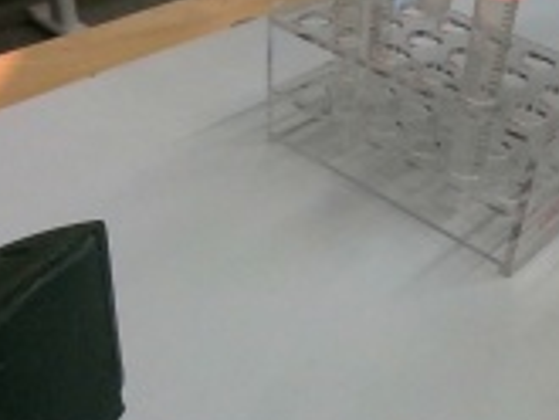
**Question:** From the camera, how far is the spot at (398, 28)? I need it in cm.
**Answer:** 35.4 cm, roughly.

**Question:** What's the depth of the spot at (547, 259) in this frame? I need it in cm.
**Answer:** Its depth is about 32.1 cm.

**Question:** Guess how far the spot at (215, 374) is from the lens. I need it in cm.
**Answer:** The spot at (215, 374) sits about 27.4 cm away.

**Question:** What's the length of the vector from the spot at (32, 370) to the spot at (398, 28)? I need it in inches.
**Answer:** 12.0 in or so.

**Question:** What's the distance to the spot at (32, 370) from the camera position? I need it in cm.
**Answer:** Depth: 7.8 cm.

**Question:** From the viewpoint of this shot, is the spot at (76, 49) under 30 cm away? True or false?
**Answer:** False.

